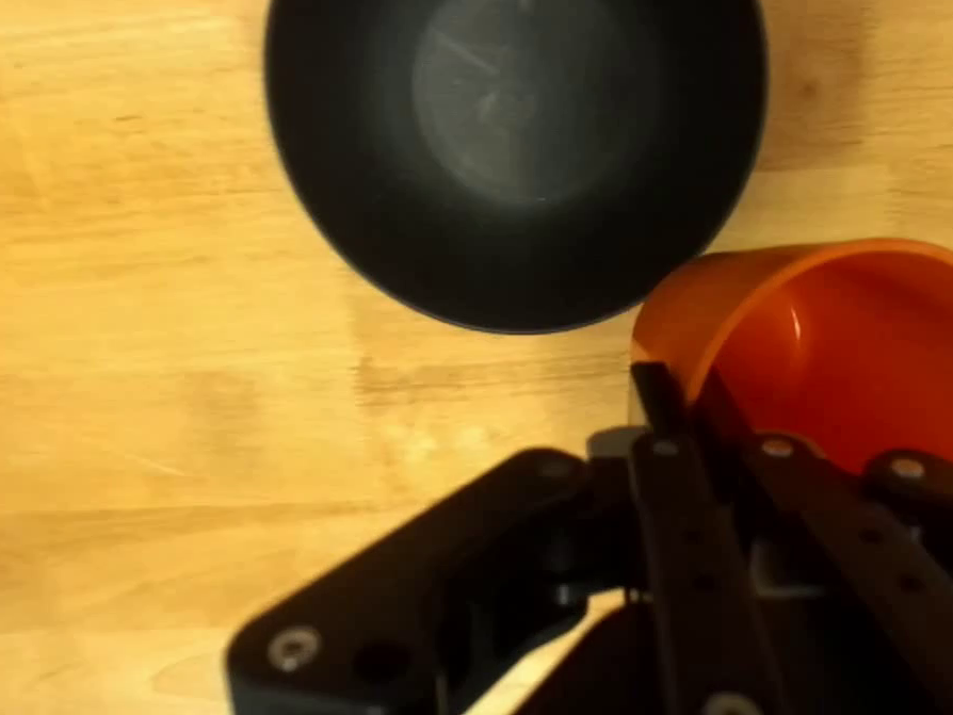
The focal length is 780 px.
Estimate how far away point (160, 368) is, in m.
0.378
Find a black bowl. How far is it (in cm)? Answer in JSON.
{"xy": [517, 87], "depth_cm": 32.7}
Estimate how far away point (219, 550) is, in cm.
41.3
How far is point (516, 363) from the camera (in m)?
0.370
